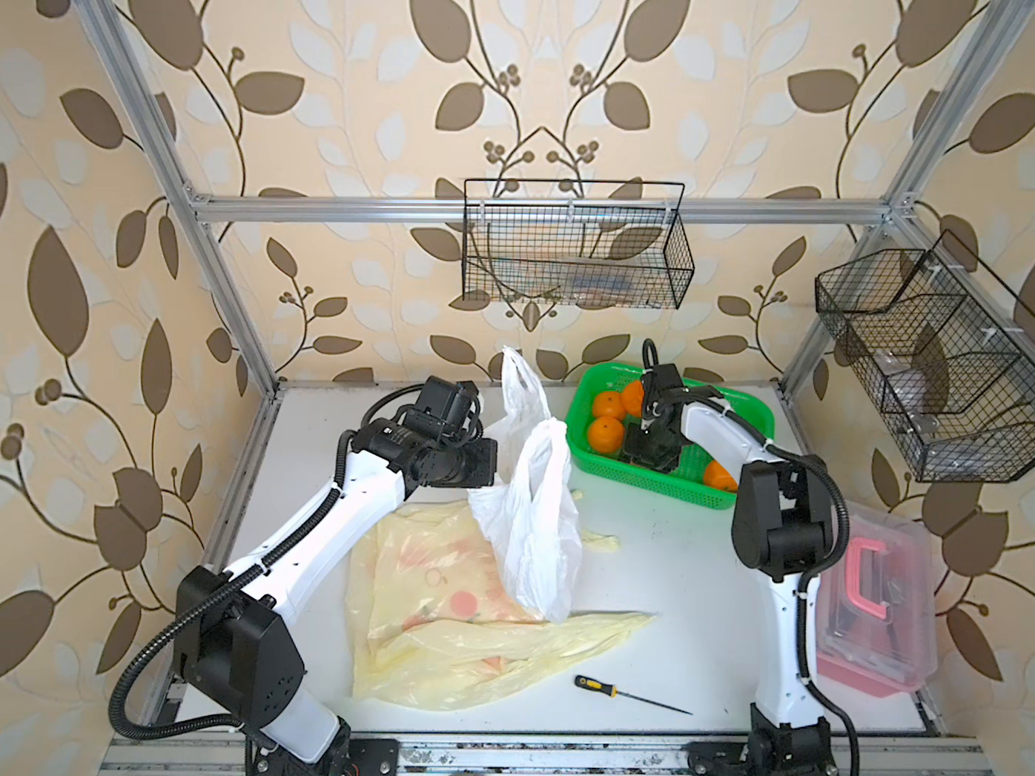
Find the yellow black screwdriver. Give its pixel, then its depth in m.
(586, 681), 0.822 m
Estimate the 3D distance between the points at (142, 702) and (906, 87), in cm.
148.5
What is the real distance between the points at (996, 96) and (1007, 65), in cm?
4.0
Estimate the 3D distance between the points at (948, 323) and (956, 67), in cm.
36.7
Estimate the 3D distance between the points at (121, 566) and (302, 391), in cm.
53.3
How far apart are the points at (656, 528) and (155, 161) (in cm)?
103.4
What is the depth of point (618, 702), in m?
0.814
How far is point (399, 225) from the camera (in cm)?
97.1
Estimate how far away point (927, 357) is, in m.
0.826
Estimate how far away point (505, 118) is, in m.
0.839
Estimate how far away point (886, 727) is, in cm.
79.1
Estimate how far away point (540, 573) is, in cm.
69.7
